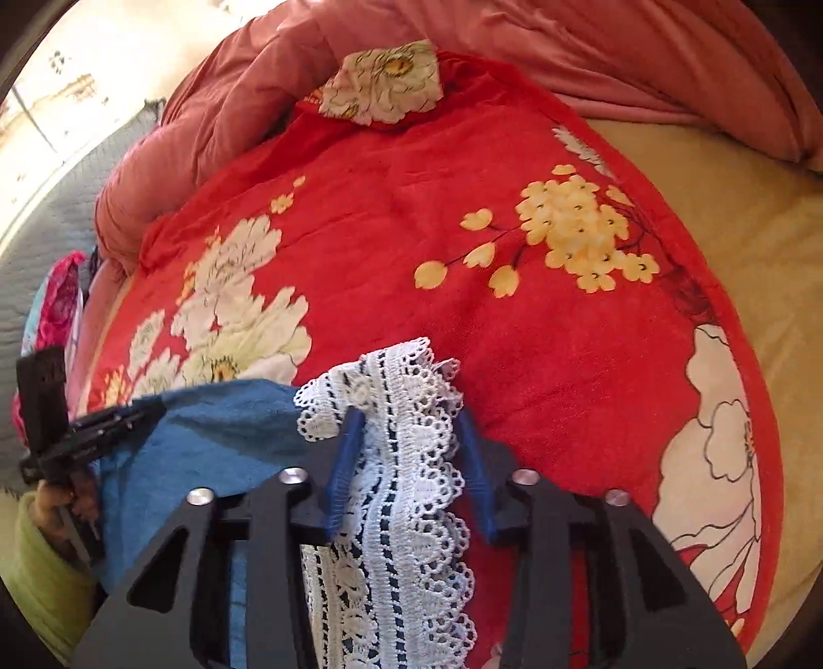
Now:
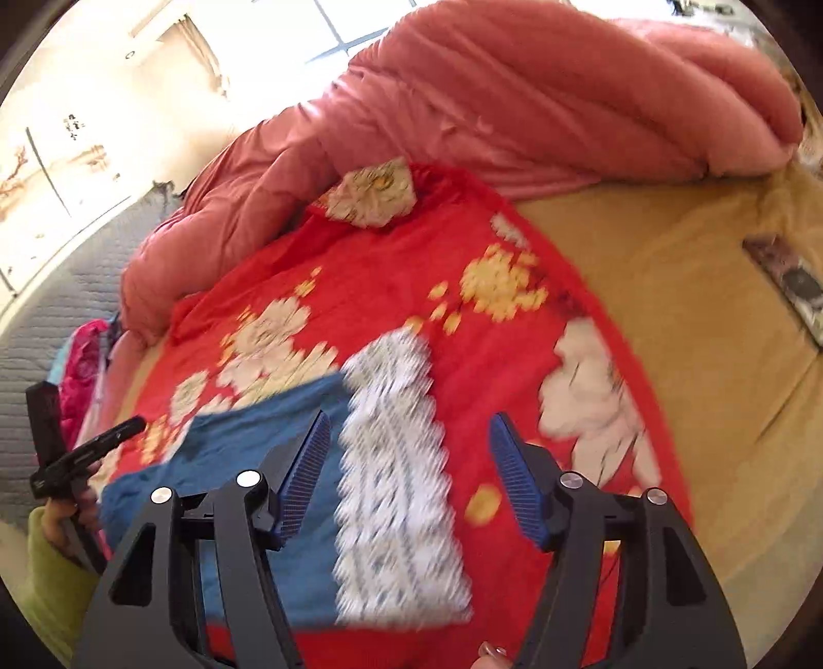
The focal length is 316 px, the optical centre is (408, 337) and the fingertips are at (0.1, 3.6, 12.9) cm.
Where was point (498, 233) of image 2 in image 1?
[569, 148]
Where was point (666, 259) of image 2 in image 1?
[787, 256]
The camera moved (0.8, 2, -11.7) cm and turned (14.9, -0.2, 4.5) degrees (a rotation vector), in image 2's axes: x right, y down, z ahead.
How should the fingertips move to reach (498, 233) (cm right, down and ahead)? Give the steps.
Same point in image 1: (569, 148)
Lens distortion: too large to triangulate
Depth ≈ 31.6 cm
Right of the camera ≈ 9.7 cm
Down from the camera ≈ -11.1 cm
From the fingertips = (right, down, depth) − fingertips = (9.7, -11.1, 31.6) − (0.1, 3.6, 12.9) = (9.6, -14.7, 18.7) cm
Would the fingertips close on that exact spot? no
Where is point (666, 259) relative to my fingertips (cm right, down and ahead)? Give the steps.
Same point in image 1: (787, 256)
Lens distortion: too large to triangulate
Depth ≈ 20.6 cm
Right of the camera ≈ 23.1 cm
Down from the camera ≈ -7.0 cm
From the fingertips = (right, down, depth) − fingertips = (23.1, -7.0, 20.6) − (0.1, 3.6, 12.9) = (23.0, -10.6, 7.7) cm
Would the fingertips close on that exact spot? no
